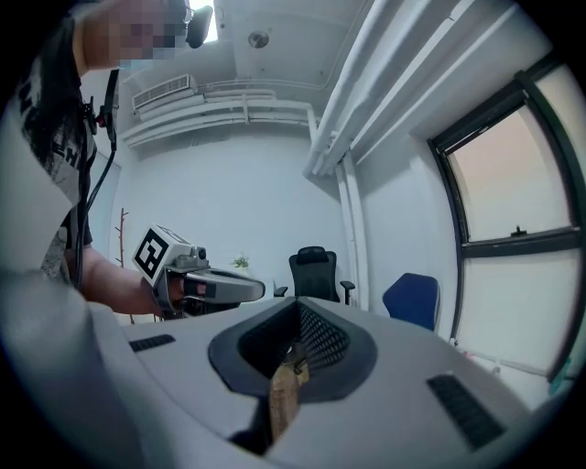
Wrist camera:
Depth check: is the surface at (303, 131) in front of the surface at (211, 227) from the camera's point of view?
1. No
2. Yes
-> 1. No
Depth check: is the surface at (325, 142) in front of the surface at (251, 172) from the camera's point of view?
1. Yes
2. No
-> 1. Yes
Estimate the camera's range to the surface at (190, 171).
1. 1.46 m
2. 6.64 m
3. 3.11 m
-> 1. 1.46 m
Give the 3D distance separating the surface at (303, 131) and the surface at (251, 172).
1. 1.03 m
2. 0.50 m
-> 1. 1.03 m
